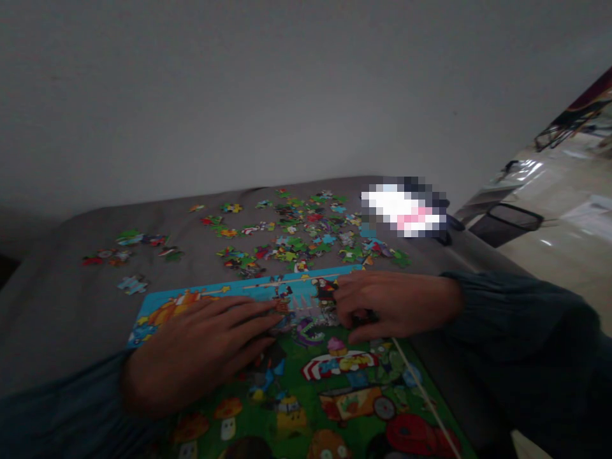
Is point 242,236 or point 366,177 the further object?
point 366,177

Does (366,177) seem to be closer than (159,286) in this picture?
No

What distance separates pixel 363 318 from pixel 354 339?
3.7cm

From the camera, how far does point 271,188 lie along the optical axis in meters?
0.453

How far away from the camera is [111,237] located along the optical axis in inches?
12.86

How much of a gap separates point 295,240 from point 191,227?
18.2cm

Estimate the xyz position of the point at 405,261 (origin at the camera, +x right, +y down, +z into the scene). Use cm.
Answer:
(15.4, 6.7, 32.0)

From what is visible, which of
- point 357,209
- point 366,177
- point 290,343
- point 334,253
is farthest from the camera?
point 366,177

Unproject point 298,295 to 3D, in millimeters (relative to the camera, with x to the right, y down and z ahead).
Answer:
(-10, 116, 269)

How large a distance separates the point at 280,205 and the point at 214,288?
234mm

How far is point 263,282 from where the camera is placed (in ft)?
0.928

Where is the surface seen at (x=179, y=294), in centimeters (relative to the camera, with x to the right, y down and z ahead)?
(-16.6, 11.3, 26.3)

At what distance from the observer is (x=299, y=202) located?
16.61 inches

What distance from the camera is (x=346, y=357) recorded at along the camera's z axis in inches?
8.41

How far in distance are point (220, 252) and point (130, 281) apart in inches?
4.85

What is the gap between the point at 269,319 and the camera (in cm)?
21.1

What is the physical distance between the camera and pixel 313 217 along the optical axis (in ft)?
1.275

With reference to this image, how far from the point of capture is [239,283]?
0.281 meters

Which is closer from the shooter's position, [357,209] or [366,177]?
[357,209]

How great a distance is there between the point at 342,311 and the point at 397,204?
1.250 feet

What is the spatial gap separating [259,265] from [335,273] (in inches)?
4.41

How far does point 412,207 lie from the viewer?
18.94 inches

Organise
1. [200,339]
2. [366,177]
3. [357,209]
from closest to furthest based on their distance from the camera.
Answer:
[200,339] < [357,209] < [366,177]
